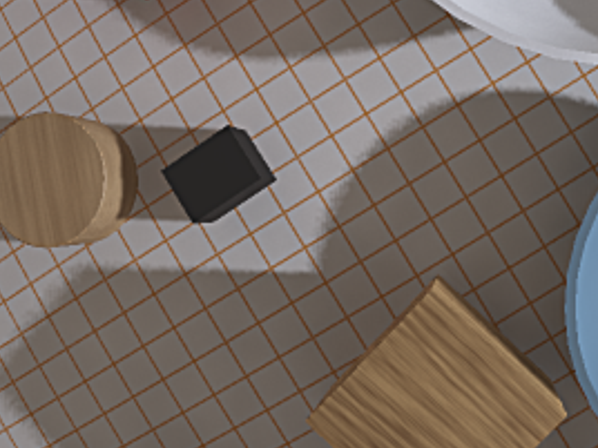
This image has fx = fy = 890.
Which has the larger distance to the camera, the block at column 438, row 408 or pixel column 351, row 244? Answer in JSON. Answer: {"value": "pixel column 351, row 244"}
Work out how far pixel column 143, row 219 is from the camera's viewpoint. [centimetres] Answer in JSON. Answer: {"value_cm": 30.1}
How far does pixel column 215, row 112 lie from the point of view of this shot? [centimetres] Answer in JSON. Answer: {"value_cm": 29.5}
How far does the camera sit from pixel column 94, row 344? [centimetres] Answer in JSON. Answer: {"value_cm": 30.6}
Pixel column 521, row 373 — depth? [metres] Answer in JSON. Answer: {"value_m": 0.229}
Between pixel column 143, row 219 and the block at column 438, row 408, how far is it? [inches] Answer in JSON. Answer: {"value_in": 4.9}
